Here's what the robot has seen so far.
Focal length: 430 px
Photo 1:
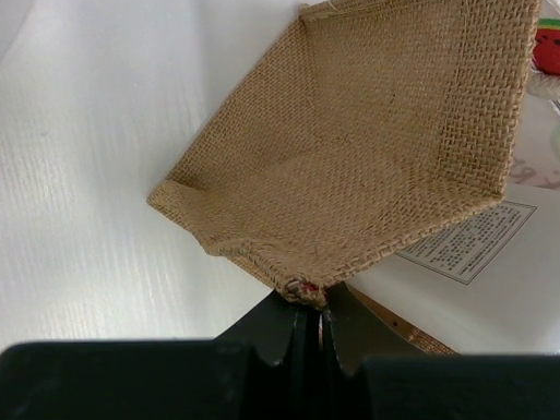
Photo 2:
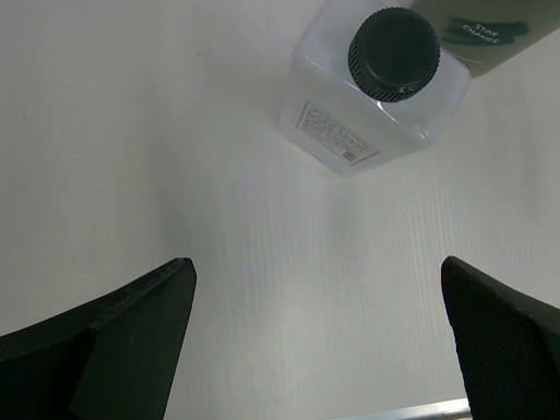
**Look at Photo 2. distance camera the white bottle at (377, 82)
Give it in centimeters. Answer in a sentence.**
The white bottle at (377, 82) sits about 16 cm away.

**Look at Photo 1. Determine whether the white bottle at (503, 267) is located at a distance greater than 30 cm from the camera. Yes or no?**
no

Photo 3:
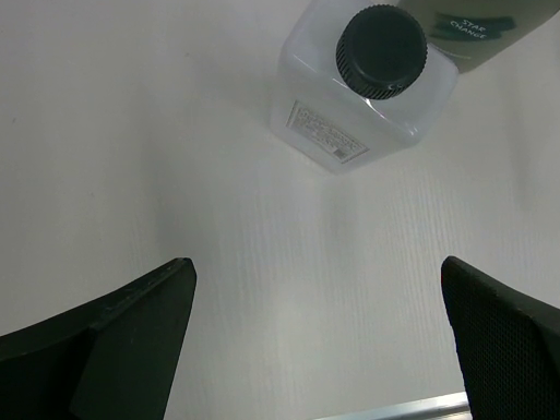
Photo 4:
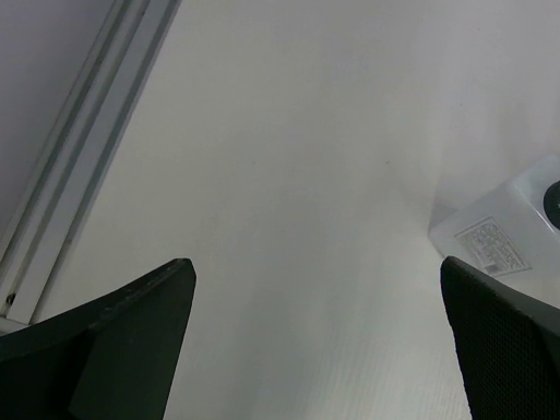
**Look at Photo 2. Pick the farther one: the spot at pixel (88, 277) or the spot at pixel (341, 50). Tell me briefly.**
Probably the spot at pixel (88, 277).

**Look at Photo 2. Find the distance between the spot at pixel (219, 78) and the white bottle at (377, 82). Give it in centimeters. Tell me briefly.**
roughly 20 cm

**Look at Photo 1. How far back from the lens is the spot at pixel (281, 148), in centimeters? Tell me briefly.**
20 cm or so.

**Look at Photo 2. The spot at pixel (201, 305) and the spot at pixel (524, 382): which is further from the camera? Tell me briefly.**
Probably the spot at pixel (201, 305).

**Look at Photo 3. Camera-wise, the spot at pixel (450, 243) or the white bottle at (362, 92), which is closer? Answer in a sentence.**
The white bottle at (362, 92) is the nearer one.

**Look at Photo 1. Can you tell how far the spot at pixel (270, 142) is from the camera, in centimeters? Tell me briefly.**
Close to 21 cm.

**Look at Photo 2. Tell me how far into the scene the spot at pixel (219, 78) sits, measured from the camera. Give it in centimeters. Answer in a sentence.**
The camera is 34 cm from the spot at pixel (219, 78).

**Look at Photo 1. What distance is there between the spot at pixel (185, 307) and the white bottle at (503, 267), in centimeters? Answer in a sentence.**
My estimate is 17 cm.

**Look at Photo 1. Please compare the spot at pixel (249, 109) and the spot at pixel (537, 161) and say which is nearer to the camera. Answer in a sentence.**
The spot at pixel (537, 161) is nearer.

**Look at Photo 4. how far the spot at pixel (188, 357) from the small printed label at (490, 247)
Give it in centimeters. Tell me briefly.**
27 cm

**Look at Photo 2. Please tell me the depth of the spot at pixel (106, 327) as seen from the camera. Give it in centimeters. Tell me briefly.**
Close to 9 cm.

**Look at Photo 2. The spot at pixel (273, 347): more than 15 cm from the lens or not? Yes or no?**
yes

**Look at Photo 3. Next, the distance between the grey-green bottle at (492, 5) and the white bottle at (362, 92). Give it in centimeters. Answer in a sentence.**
It's about 13 cm.

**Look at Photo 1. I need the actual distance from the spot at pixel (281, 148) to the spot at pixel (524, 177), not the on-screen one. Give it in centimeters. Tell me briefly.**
About 12 cm, straight-line.

